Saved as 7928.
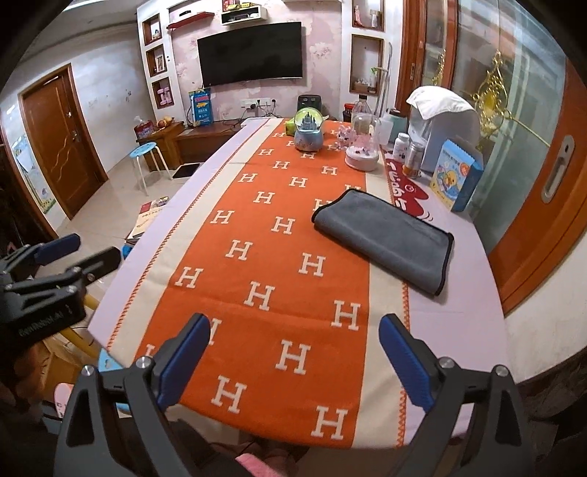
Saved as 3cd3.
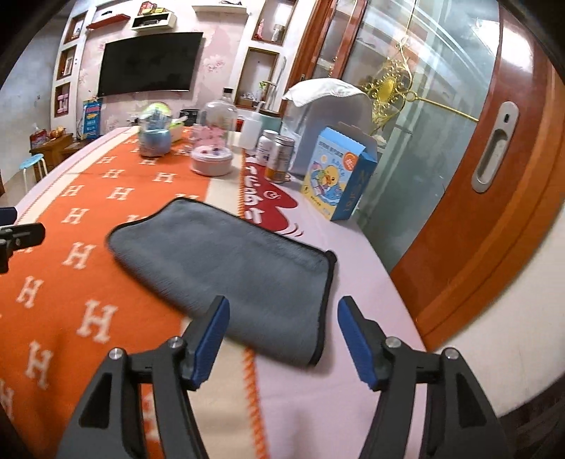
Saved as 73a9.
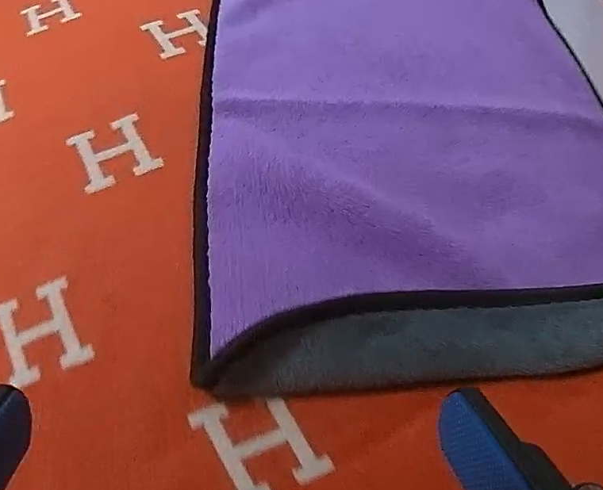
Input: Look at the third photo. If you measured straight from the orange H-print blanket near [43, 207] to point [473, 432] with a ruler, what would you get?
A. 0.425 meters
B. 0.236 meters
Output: B
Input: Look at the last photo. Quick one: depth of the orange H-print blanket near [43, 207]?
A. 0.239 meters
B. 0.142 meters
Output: A
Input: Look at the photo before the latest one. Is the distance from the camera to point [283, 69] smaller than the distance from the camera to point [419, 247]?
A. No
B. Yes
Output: A
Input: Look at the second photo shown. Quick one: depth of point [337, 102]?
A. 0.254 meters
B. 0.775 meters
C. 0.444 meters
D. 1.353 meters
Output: C
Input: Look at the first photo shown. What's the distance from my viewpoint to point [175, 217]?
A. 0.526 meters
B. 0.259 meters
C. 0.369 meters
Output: A
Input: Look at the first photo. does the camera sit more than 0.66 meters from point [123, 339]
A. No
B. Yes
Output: A
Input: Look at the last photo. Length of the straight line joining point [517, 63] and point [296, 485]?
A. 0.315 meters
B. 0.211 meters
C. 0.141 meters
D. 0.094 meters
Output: A
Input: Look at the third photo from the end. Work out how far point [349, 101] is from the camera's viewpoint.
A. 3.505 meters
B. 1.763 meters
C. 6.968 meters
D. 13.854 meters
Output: B
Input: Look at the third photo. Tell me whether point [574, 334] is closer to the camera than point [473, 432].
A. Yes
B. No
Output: B
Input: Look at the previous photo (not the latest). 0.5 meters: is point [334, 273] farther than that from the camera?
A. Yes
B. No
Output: B
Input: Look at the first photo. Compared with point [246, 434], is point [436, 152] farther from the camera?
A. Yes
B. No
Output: B
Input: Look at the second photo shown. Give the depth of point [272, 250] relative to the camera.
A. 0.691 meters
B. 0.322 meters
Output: B
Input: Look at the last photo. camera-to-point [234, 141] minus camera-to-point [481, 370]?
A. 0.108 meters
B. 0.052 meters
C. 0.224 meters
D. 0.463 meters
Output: B
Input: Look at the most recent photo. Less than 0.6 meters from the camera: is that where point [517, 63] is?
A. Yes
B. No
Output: A
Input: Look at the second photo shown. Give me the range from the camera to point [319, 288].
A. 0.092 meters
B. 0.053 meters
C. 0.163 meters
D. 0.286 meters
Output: D
